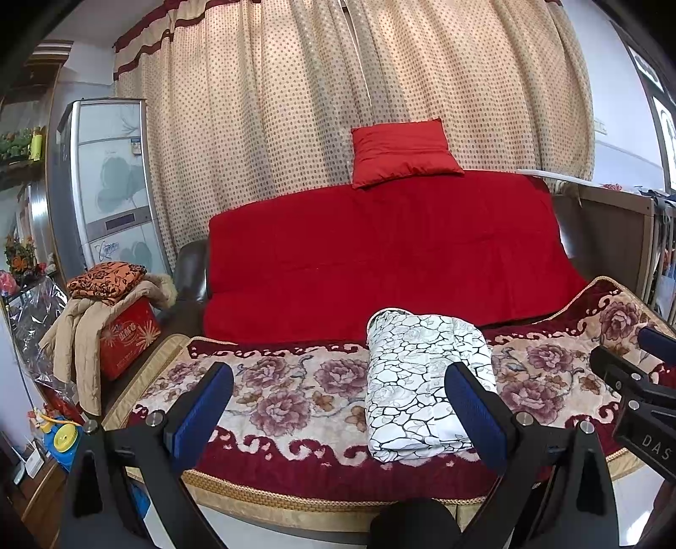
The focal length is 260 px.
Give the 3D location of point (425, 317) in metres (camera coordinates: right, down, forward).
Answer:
(0.193, 0.060, 0.547)

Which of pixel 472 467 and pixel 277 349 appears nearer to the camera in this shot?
pixel 472 467

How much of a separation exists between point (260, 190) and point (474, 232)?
3.116ft

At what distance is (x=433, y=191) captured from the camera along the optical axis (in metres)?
0.809

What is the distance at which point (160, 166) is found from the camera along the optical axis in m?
1.090

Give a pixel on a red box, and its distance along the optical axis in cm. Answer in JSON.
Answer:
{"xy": [126, 338], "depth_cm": 66.6}

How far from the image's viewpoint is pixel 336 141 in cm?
102.6

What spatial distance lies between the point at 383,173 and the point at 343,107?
44.8cm

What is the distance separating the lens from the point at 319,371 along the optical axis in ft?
2.046

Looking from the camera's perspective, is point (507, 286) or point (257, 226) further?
point (257, 226)

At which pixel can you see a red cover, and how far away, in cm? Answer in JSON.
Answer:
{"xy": [380, 262], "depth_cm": 84.1}

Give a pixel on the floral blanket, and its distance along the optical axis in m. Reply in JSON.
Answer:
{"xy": [295, 400], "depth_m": 0.531}

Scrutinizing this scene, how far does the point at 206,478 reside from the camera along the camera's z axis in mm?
372

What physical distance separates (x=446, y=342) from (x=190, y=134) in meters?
1.445

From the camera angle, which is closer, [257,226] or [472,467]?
[472,467]

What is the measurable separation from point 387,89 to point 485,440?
129.9cm

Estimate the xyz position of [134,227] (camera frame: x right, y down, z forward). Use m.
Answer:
(-1.076, -0.333, 1.033)

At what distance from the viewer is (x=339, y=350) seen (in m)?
0.704

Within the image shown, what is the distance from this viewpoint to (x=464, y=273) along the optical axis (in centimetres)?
74.5

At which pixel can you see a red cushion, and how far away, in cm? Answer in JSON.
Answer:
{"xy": [402, 152], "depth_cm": 87.5}

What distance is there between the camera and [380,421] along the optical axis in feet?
1.190
